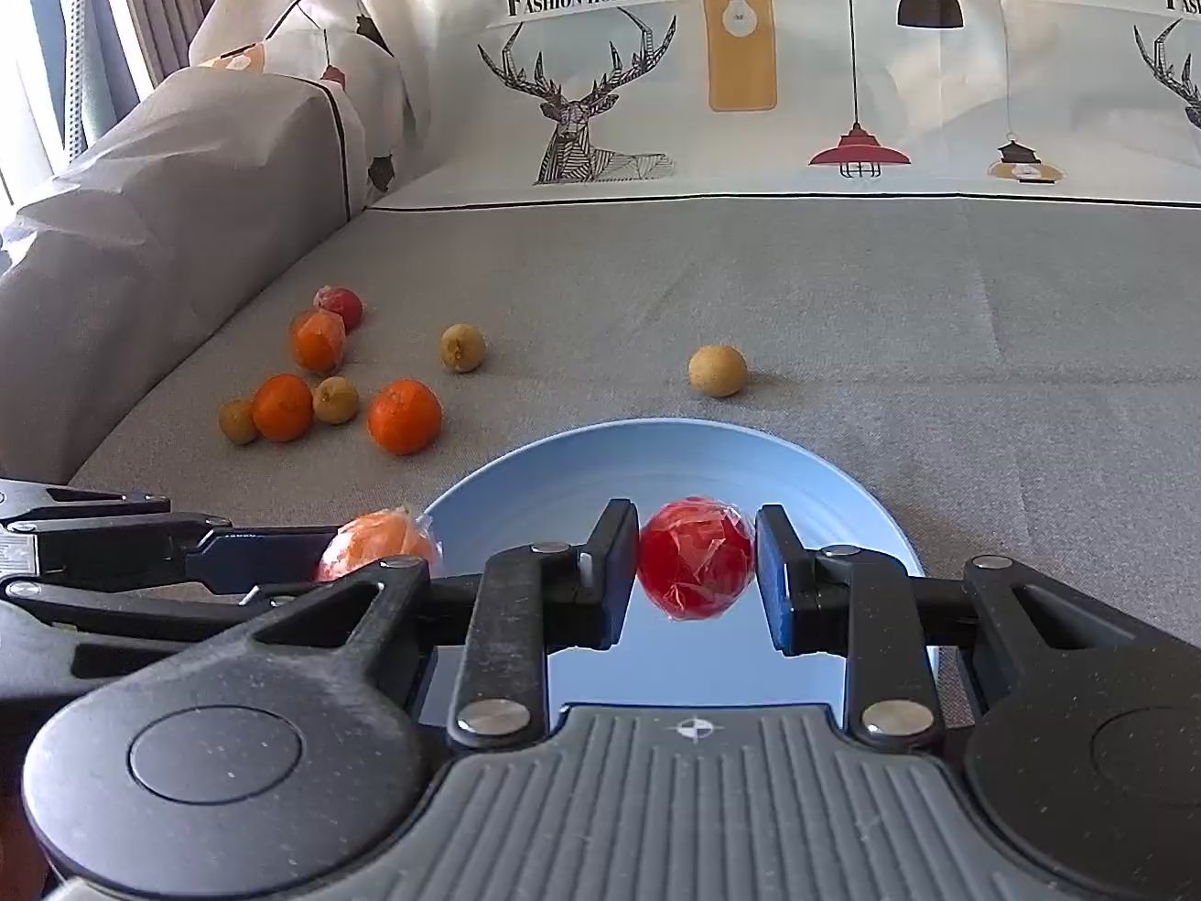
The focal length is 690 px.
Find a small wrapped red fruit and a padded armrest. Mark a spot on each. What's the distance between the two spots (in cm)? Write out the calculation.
Small wrapped red fruit: pixel (696, 558), depth ≈ 12.7 cm
Padded armrest: pixel (156, 221), depth ≈ 34.4 cm
Gap across the image ≈ 37.8 cm
Depth gap = 34.4 − 12.7 = 21.7 cm
Total distance = √(gap across the image² + depth gap²) = √(37.8² + 21.7²) = 43.6 cm
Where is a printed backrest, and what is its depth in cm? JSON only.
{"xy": [795, 64], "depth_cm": 55.3}
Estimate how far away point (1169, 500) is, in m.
0.245
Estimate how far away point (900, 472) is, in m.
0.286
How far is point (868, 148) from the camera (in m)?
0.539
